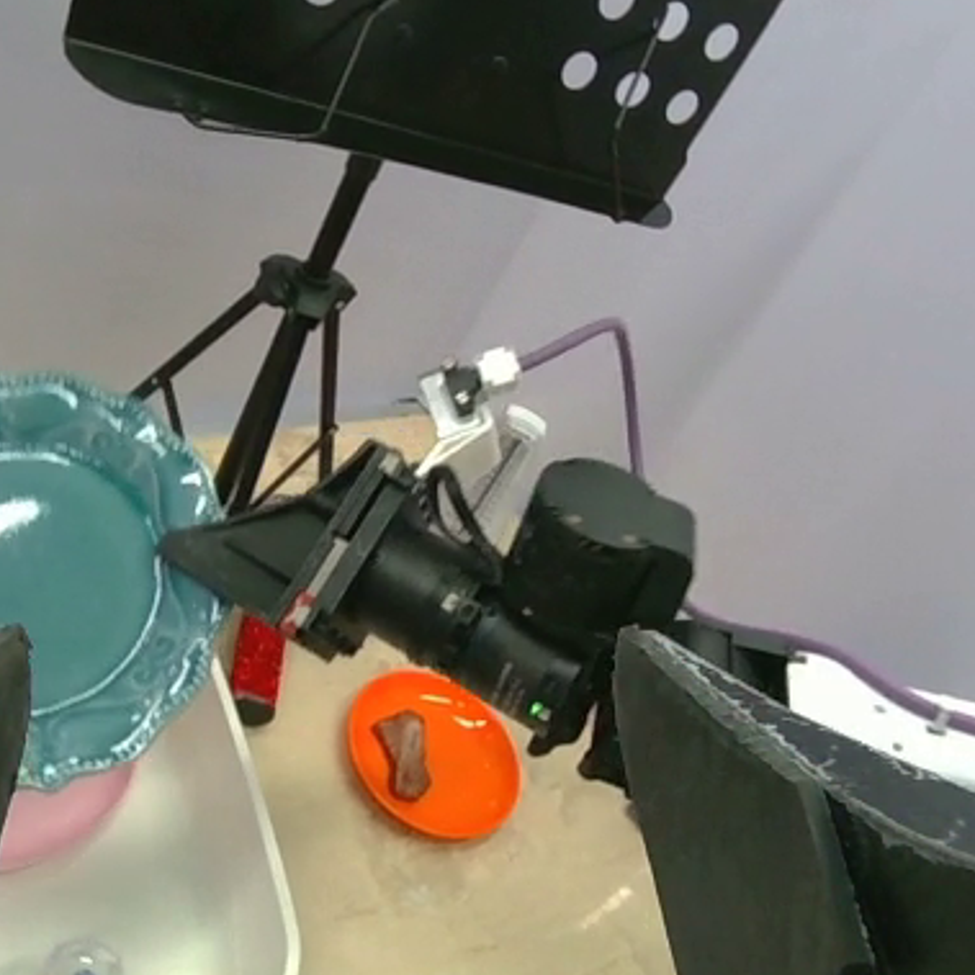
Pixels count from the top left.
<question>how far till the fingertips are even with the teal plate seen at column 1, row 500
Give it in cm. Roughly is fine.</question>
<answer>Roughly 25 cm ahead of the tips.</answer>
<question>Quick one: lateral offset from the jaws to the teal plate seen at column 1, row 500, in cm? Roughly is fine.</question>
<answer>Roughly 18 cm left for the teal plate seen at column 1, row 500.</answer>
